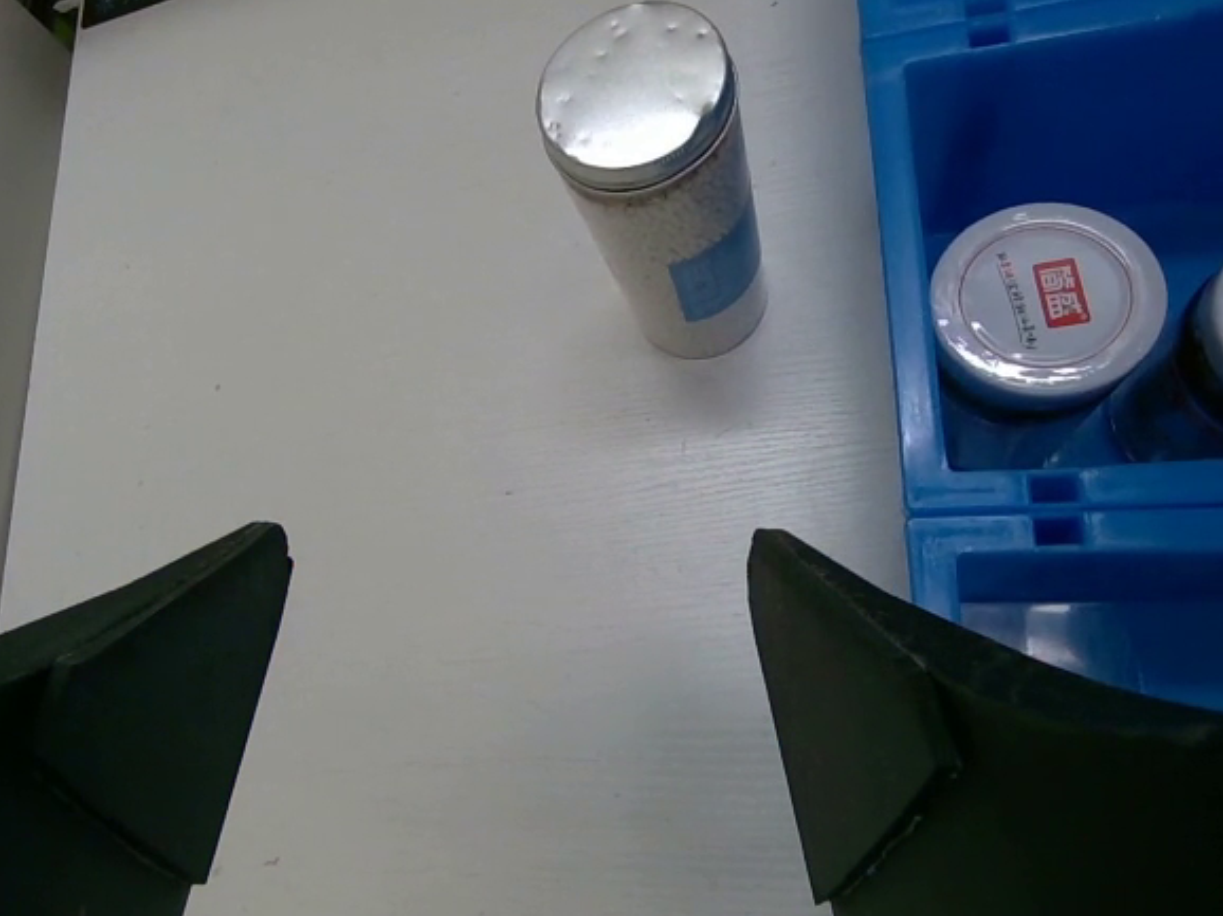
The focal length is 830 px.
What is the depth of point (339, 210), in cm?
45.5
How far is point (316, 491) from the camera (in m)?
0.41
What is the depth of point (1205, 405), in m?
0.24
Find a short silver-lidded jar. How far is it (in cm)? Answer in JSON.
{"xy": [635, 104], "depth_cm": 23.7}
